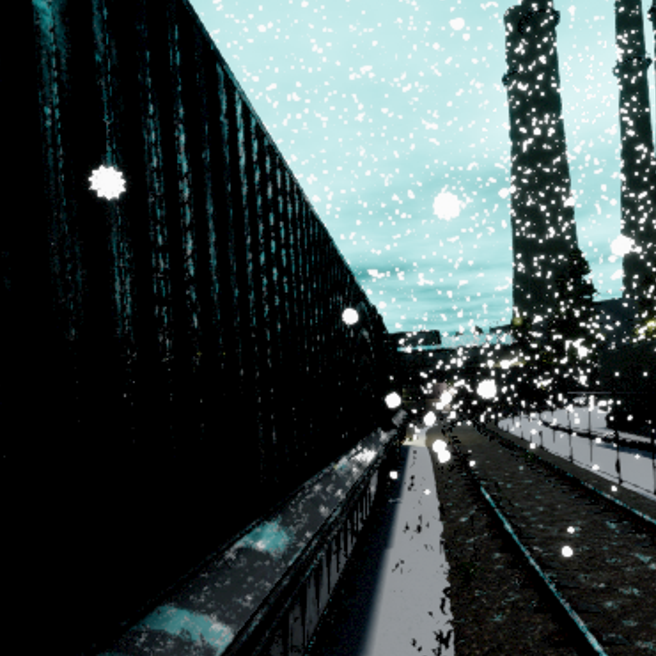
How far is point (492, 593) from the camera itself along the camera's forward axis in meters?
5.98

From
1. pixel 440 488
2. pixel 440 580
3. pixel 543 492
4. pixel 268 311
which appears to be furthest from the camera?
pixel 440 488

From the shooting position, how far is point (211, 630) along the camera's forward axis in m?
1.87

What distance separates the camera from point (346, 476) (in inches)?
207

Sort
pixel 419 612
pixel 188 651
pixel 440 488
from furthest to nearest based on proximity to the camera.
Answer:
pixel 440 488 → pixel 419 612 → pixel 188 651

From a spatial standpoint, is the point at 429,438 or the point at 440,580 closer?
the point at 440,580

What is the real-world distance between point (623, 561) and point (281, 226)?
5998 millimetres

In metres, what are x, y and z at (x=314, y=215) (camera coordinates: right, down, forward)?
(-0.10, -1.02, 5.54)

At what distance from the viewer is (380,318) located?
12717 mm

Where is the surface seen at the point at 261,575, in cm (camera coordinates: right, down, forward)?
(-29, 111, 245)

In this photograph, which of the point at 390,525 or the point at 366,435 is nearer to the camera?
the point at 366,435

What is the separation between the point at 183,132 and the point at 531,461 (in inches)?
608

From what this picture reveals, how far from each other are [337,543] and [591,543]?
15.7 ft

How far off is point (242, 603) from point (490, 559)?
5.97 meters

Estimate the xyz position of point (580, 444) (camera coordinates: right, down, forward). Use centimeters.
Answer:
(1144, 529, 2421)

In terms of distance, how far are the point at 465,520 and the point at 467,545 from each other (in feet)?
5.17

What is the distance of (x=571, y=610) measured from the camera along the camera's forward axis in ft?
15.5

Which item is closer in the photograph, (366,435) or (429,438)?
(366,435)

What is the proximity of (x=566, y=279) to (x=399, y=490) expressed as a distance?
72.8 metres

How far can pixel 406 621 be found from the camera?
5.41 meters

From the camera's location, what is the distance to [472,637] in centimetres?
501

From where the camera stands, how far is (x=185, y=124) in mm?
2657

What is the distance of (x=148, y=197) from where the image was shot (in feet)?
7.02
